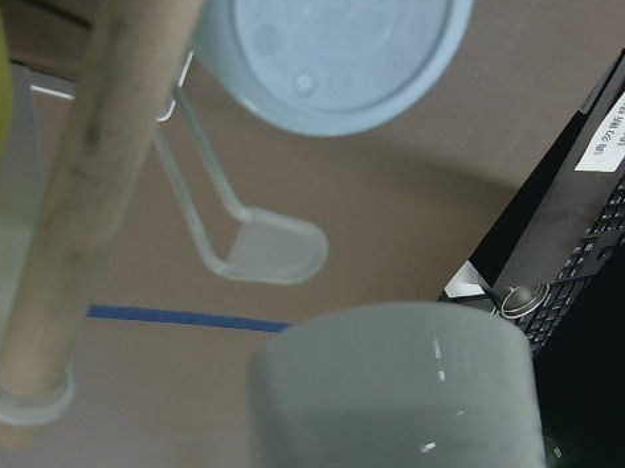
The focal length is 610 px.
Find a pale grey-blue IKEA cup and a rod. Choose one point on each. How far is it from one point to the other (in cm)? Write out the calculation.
Pale grey-blue IKEA cup: pixel (404, 462), depth ≈ 11.7 cm
Rod: pixel (88, 196), depth ≈ 10.4 cm
Offset across the image ≈ 7.3 cm
Depth offset = 11.7 − 10.4 = 1.3 cm
Straight-line distance = √(offset across the image² + depth offset²) = √(7.3² + 1.3²) = 7.4 cm
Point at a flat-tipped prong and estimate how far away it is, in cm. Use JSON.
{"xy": [265, 251], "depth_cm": 15.0}
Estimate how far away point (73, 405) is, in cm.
39.4
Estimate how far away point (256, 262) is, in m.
0.15
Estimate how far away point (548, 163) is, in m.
0.49
